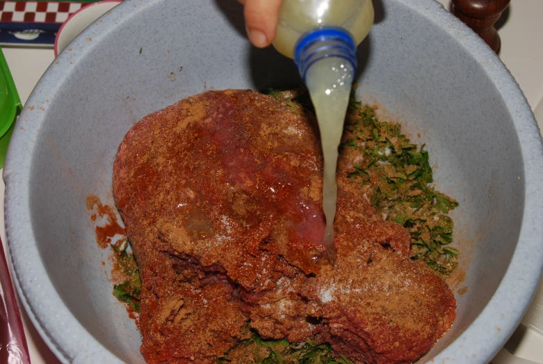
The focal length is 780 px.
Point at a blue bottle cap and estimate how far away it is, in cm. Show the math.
Pixel: (324, 47)
Opposite edges: (294, 54), (354, 40)
Apparent span = sqrt((354 - 294)^2 + (54 - 40)^2) = 62 px
Actual span ≈ 3.9 cm
Distance from the camera = focal length * actual span / apparent span = 780 * 3.9 / 62 = 49.1 cm
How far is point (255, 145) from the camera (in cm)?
58.1
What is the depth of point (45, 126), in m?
0.555
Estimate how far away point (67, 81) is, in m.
0.572
